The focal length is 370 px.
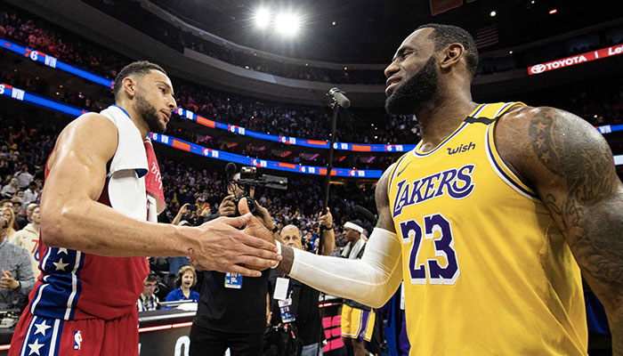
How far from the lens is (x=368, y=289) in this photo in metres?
1.69

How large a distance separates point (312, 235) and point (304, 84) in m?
11.8

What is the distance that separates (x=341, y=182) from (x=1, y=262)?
2586 centimetres

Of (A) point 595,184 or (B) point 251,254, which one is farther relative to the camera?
(B) point 251,254

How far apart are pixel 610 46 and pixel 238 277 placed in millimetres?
23625

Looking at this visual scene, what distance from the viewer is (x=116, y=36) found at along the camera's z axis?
1803 centimetres

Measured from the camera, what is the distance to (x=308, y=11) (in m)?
20.4

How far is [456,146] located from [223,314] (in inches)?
102

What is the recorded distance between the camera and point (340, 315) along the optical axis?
22.6ft

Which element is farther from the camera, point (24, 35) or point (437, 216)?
point (24, 35)

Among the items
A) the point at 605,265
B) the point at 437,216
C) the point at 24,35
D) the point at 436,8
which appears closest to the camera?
the point at 605,265

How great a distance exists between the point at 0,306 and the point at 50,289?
2.64 meters

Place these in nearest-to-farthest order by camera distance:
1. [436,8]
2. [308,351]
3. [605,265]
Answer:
[605,265], [308,351], [436,8]

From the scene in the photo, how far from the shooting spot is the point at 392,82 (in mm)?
1901

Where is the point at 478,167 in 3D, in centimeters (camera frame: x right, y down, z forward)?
(61, -4, 136)

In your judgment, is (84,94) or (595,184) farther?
(84,94)

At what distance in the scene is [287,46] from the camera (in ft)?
83.1

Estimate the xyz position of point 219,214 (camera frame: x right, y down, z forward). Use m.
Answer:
(-0.84, 0.33, 3.37)

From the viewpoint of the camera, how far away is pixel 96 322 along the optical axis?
5.55 feet

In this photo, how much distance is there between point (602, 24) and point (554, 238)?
86.8ft

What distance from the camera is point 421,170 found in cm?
162

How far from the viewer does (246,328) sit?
10.8 ft

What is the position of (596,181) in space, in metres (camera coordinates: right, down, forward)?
(0.87, 0.01, 1.13)
